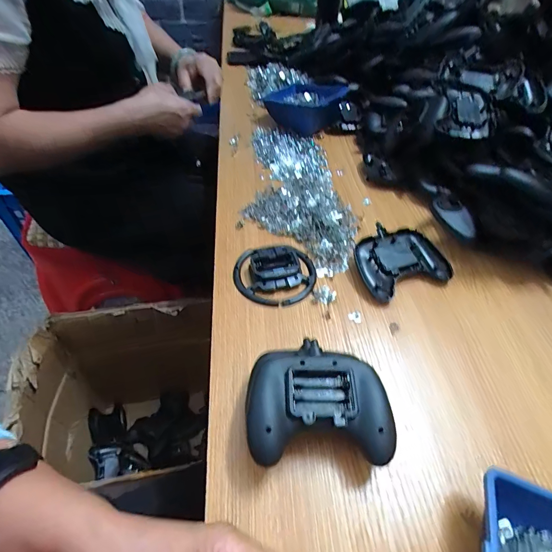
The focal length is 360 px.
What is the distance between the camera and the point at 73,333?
758mm

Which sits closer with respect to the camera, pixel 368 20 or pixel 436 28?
pixel 436 28

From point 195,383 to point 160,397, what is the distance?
10.7cm

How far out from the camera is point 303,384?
0.31 metres

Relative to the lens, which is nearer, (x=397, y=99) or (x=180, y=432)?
(x=397, y=99)

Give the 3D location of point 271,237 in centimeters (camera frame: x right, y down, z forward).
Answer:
(-0.7, -5.6, 51.2)

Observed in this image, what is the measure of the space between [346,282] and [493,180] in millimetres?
243

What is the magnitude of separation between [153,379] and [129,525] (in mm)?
779

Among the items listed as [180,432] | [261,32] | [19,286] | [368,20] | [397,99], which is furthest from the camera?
[19,286]

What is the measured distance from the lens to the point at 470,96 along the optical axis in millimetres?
572

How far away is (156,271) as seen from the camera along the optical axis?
0.75 m

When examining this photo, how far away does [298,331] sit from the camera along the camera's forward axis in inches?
16.12

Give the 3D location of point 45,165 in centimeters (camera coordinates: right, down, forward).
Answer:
(-32.3, -15.5, 49.9)

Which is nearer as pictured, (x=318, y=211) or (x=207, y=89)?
(x=318, y=211)

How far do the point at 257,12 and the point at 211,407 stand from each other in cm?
136.4

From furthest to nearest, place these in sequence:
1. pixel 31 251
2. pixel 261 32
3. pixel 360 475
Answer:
pixel 261 32 → pixel 31 251 → pixel 360 475

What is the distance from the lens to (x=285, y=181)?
0.61 meters

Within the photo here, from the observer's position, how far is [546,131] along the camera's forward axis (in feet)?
1.84

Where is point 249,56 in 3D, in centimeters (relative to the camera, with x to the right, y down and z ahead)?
(-7.5, -61.7, 100.1)

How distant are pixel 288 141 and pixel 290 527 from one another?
0.60 metres

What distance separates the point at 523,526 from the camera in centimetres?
27.9

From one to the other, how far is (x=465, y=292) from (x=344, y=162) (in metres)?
0.33

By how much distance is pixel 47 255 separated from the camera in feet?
2.42
